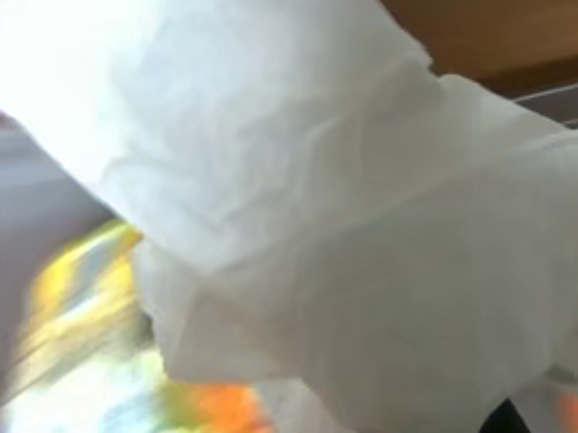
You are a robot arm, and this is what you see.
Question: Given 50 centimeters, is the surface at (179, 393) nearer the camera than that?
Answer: yes

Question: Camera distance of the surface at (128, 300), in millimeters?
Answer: 254 millimeters

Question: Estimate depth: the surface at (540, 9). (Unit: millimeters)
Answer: 269 millimeters

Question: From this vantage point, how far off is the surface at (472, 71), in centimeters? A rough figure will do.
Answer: 27 centimeters

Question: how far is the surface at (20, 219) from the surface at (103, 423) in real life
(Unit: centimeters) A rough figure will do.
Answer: 11 centimeters

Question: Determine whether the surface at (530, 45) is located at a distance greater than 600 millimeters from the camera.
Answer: no

